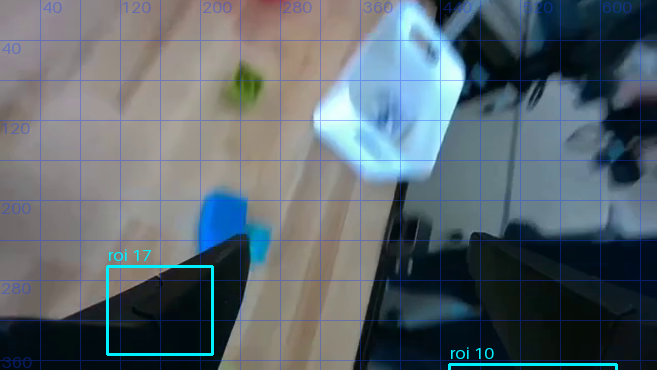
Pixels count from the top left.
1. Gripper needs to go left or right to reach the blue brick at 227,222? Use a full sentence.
In the photo, the blue brick at 227,222 is found to the left of the gripper.
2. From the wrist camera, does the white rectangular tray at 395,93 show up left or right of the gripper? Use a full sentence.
Horizontally, the white rectangular tray at 395,93 is offset from the gripper to the right.
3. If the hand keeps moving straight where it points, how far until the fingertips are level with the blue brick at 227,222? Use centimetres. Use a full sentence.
For the fingertips to be even with the blue brick at 227,222, the arm must advance 16.4 cm.
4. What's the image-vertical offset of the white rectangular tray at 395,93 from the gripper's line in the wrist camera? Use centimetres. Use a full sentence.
Relative to where the jaws point in the wrist view, the white rectangular tray at 395,93 is 2.2 cm up.
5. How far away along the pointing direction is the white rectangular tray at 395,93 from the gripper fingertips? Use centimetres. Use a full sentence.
Depth-wise, along the approach, the white rectangular tray at 395,93 lies in front of the fingers by 37.9 cm.
